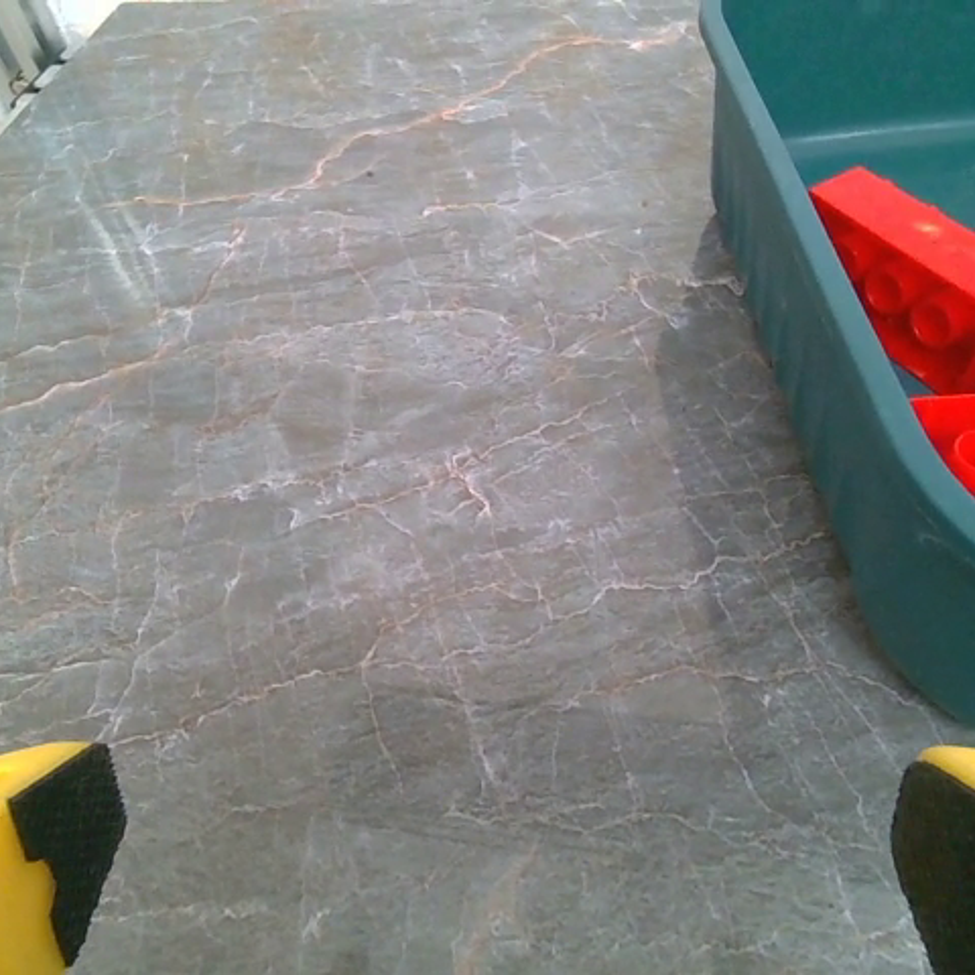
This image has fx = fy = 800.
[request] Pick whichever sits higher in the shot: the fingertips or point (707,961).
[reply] The fingertips
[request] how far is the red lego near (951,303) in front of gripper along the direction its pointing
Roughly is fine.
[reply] 5 in
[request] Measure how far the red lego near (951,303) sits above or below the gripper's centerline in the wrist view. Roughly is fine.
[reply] Up: 1 in
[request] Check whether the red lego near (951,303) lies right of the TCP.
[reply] Yes
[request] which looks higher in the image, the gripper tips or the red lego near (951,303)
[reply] The red lego near (951,303)
